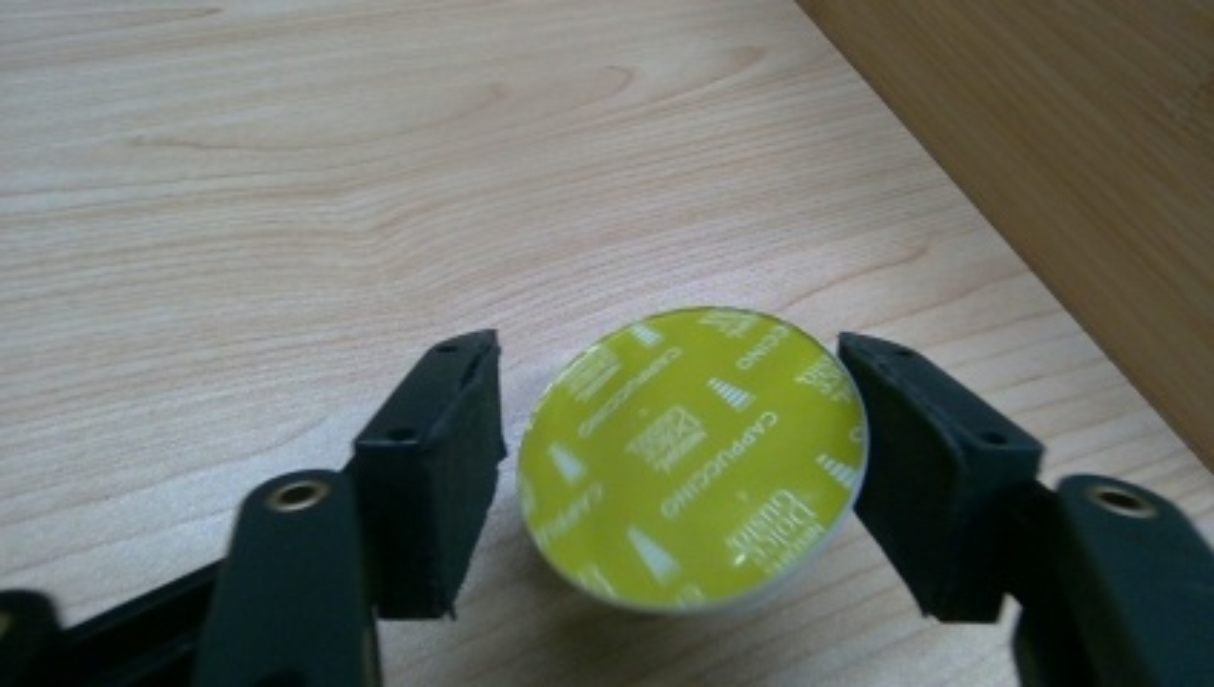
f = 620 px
width across the yellow-green Cappuccino foil near [694, 453] (cm) ... 4.6
lens-to-yellow-green Cappuccino foil near [694, 453] distance (cm) ... 8.0
